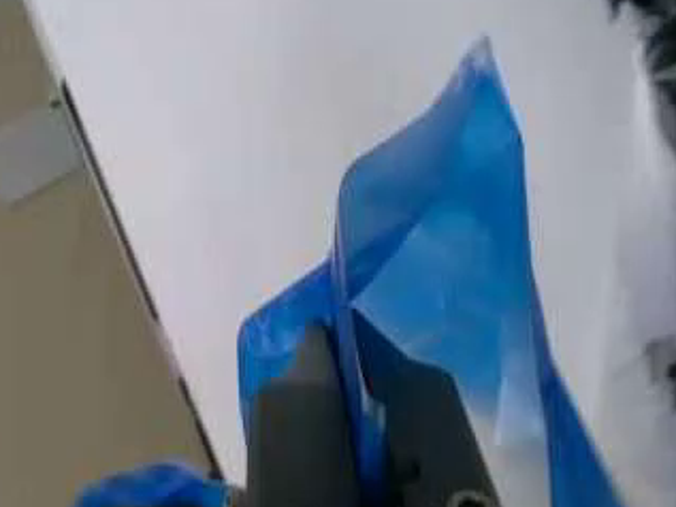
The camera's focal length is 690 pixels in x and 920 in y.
What's the camera's distance to point (344, 20)?
[A] 0.530 m [B] 0.769 m
Answer: [A] 0.530 m
Compared with point (325, 454), is point (649, 497) closer to the camera?
[A] No [B] Yes
Answer: [A] No
Which of the two, point (71, 197) or point (578, 256), is further from the camera?
[A] point (71, 197) [B] point (578, 256)
Answer: [A] point (71, 197)
Let me know whether point (406, 450) is farther from the camera than 0.06 m.
[A] No [B] Yes
Answer: [B] Yes
Where along the depth axis is point (628, 341), counting from the camera?
[A] 0.097 m [B] 0.191 m [C] 0.375 m [D] 0.739 m
Answer: [C] 0.375 m
